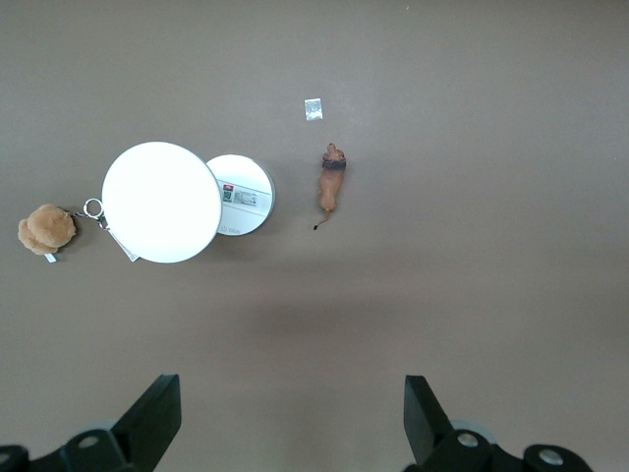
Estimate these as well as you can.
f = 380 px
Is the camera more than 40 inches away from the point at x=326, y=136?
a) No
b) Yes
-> a
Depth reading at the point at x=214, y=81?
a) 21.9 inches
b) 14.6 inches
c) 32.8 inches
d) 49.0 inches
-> a
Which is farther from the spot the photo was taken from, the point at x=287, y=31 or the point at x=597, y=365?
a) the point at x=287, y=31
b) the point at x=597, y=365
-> b
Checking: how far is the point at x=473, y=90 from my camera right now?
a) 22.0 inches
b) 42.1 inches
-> a
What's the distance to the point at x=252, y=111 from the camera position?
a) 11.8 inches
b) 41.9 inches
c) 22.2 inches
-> c
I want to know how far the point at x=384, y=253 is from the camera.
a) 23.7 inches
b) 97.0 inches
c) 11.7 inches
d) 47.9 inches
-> a
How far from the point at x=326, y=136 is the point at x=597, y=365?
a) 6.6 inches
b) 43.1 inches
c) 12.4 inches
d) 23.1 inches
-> d
